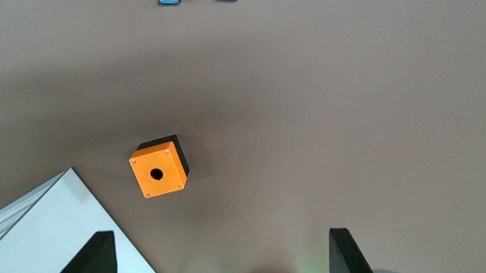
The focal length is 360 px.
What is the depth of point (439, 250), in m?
0.717
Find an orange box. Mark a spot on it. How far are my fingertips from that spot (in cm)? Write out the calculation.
Where the fingertips would meet: at (223, 235), depth ≈ 16.4 cm
Orange box: at (158, 162), depth ≈ 60.3 cm
Forward = object depth - fingertip depth = 60.3 - 16.4 = 43.9 cm
Right of the fingertips ≈ -13.7 cm
Down from the fingertips ≈ 3.8 cm
Distance = √(forward² + right² + down²) = √(43.9² + (-13.7)² + 3.8²) = 46.1 cm
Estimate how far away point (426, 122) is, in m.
0.636
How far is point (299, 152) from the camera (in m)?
0.660
